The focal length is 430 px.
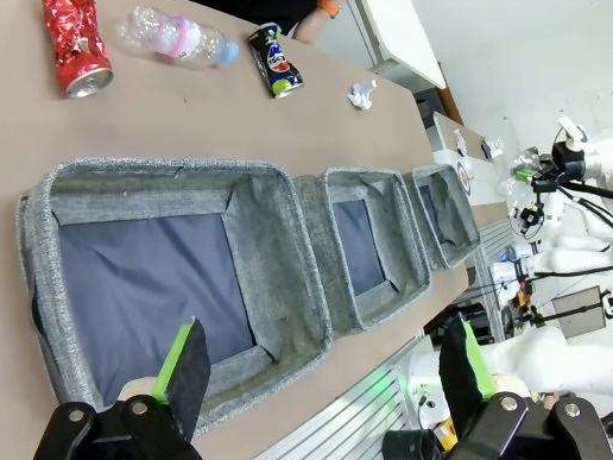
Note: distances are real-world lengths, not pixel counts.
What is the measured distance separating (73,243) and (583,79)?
3.96 m

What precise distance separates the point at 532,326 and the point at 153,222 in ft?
8.37

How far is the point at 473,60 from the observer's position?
363.6 centimetres

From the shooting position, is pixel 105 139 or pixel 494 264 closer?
pixel 105 139

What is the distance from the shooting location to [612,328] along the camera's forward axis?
9.901 ft

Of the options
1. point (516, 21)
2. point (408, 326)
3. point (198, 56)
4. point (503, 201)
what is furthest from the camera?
point (516, 21)

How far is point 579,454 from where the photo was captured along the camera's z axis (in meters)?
0.07

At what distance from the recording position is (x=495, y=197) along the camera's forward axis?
8.679ft

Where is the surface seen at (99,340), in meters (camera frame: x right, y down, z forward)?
(-0.181, 0.098, 0.340)

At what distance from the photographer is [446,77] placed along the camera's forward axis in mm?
3832

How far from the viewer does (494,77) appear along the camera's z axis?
3.54 m

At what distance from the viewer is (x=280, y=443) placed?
65.7 centimetres

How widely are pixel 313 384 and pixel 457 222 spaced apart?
0.67 m

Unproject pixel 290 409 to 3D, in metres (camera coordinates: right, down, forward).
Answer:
(-0.020, 0.226, 0.510)

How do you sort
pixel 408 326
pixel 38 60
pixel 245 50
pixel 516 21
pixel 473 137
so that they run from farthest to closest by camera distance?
pixel 516 21 → pixel 473 137 → pixel 408 326 → pixel 245 50 → pixel 38 60

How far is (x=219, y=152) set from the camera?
20.74 inches

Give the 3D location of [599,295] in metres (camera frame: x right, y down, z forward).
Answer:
(1.741, 0.400, 2.132)

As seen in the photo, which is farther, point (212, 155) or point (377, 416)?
point (377, 416)

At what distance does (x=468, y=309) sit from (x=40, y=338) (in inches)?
87.51

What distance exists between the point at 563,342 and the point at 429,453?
15.99 inches

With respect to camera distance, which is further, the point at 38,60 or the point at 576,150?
the point at 576,150

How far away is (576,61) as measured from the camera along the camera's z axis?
303.6 centimetres

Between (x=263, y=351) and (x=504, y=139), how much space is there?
3.71 metres
